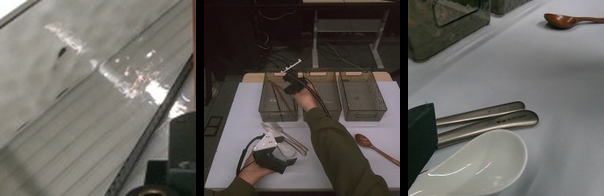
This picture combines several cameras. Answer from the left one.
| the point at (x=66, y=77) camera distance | 8.7 in. |
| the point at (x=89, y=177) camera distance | 8.0 in. |
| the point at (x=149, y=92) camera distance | 8.6 in. |
